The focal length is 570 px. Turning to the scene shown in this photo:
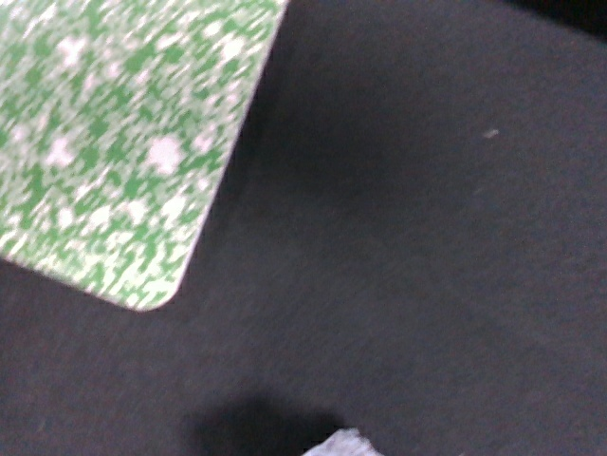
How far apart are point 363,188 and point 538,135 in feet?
0.194

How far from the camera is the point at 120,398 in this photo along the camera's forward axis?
19.3cm

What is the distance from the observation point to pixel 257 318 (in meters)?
0.192

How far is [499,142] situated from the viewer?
0.190 metres

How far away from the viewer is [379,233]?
0.190m

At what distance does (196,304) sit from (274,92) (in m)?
0.075

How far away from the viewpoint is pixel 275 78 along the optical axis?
7.49 inches

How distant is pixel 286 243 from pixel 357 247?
0.076 ft

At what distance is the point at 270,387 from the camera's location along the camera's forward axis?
0.192 metres

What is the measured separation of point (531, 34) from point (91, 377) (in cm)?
18.3

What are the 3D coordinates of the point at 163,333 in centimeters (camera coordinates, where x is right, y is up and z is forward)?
(-4.7, -3.5, 19.2)

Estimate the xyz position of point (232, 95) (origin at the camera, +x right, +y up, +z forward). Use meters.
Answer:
(-0.023, 0.043, 0.185)

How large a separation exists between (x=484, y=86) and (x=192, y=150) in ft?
0.319

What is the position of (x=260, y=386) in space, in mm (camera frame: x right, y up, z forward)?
(-15, -52, 192)

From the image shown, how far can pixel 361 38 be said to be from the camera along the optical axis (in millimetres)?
190

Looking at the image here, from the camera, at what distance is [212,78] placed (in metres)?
0.185

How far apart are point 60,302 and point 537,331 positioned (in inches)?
6.19

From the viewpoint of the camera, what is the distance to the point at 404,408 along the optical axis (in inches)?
7.51
